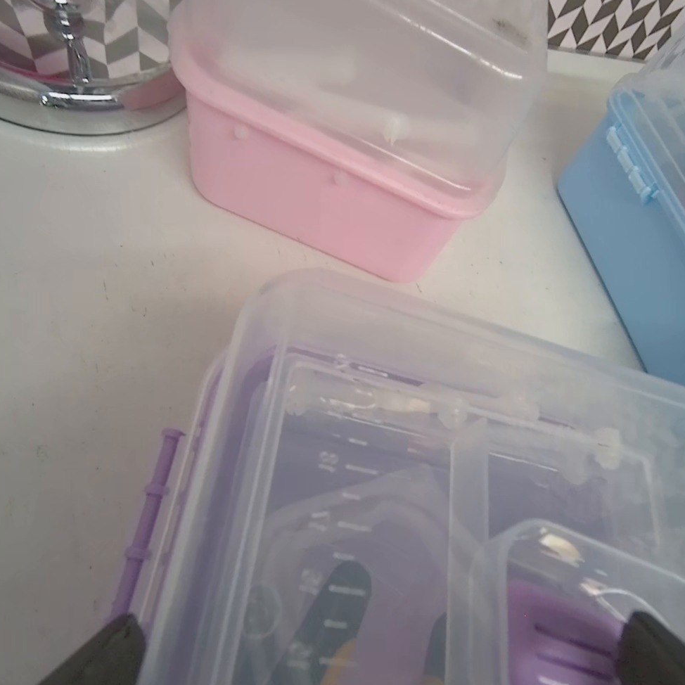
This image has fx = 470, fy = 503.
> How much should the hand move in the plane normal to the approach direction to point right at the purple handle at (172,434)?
left 3.0 in; down 1.3 in
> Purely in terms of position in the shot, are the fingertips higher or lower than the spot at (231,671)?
higher
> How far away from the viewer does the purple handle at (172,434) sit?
7.9 in
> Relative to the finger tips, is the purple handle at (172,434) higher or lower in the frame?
higher
